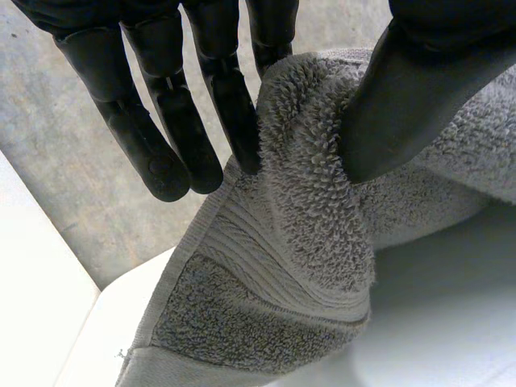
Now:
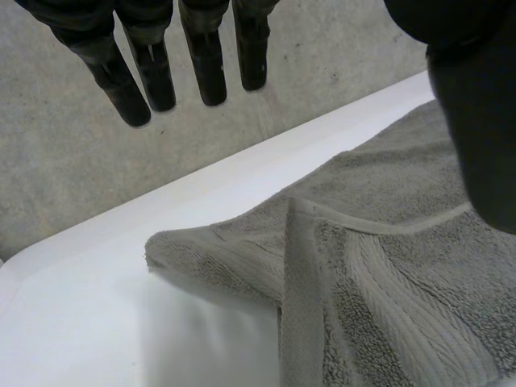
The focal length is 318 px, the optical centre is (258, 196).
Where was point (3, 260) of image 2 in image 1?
[100, 290]
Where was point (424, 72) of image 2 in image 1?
hidden
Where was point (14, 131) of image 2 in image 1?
[106, 175]
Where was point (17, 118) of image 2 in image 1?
[109, 163]
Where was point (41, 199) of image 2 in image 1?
[129, 233]
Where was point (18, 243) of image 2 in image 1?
[111, 274]
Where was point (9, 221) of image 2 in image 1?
[104, 254]
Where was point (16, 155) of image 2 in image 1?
[109, 195]
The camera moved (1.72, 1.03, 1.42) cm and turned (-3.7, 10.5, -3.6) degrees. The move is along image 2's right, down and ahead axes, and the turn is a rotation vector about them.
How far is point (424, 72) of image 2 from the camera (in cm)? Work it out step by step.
Same point in image 1: hidden, so can't triangulate
Estimated depth ≈ 84.6 cm
